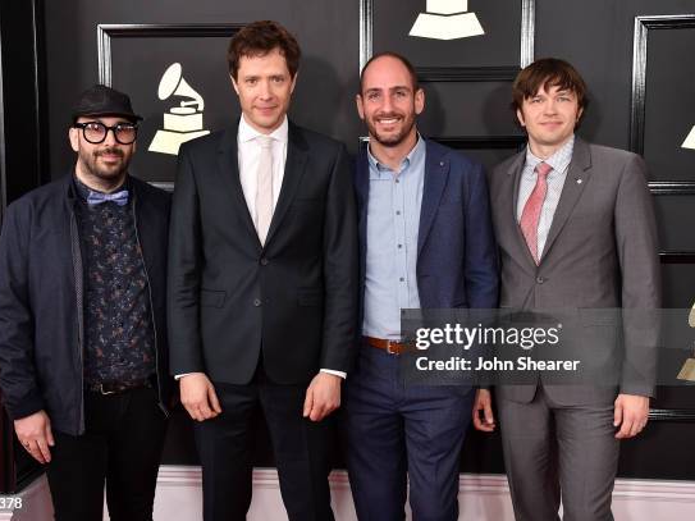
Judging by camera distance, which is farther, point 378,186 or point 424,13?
point 424,13

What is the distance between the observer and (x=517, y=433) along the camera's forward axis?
6.75ft

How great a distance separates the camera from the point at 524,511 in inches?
83.0

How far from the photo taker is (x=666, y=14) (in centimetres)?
246

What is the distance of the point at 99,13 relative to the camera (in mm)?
2547

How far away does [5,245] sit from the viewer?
6.16ft

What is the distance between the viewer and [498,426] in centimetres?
260

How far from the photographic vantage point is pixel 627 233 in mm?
1949

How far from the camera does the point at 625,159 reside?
200cm

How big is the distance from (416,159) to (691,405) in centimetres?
151

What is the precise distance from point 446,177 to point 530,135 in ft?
1.04

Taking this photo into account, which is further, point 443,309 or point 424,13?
point 424,13

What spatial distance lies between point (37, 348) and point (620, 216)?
1.79 m

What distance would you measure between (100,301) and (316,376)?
681 millimetres

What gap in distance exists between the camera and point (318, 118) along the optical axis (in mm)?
2554

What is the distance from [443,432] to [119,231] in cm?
118

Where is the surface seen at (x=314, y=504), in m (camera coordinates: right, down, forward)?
(-0.10, 0.76, 2.01)

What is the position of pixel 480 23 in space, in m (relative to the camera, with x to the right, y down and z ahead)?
(0.52, -0.92, 2.51)

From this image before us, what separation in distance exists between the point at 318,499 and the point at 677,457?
1.52 m

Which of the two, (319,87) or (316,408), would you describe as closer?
(316,408)

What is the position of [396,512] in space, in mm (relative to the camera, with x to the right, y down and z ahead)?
(164, 851, 2183)
